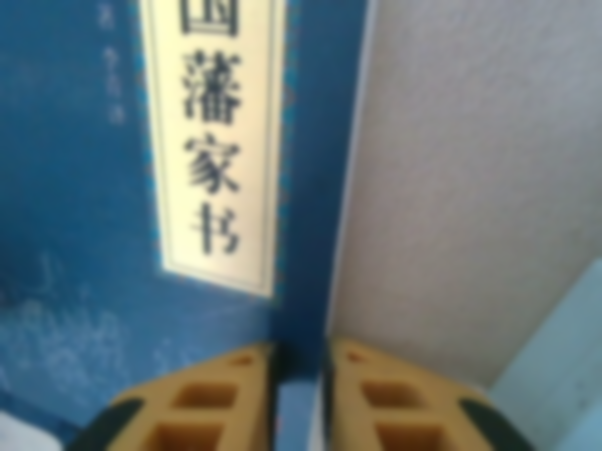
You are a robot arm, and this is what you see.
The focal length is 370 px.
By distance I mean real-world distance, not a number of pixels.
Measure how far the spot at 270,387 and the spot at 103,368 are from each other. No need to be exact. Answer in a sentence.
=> The distance separating the spot at 270,387 and the spot at 103,368 is roughly 0.07 m.
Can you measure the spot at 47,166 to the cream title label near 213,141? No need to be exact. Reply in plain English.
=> Straight-line distance, the spot at 47,166 to the cream title label near 213,141: 0.05 m.
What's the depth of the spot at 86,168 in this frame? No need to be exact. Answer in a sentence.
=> The depth at the spot at 86,168 is 0.09 m.
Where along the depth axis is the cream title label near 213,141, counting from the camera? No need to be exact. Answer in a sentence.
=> From the look of it, the cream title label near 213,141 is 0.07 m from the camera.
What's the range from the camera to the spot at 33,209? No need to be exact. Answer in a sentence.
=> The spot at 33,209 sits 0.10 m from the camera.
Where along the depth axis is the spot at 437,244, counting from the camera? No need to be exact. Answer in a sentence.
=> The distance from the camera to the spot at 437,244 is 0.08 m.
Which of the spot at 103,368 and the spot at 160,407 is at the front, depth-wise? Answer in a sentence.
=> The nearer to the camera, of the spot at 103,368 and the spot at 160,407, is the spot at 160,407.
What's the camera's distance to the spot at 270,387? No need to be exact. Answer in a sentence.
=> The spot at 270,387 lies at roughly 0.08 m from the camera.
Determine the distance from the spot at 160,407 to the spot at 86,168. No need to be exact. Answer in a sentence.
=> The distance from the spot at 160,407 to the spot at 86,168 is 0.06 m.
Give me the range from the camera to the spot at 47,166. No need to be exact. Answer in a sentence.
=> The distance from the camera to the spot at 47,166 comes out to 0.09 m.
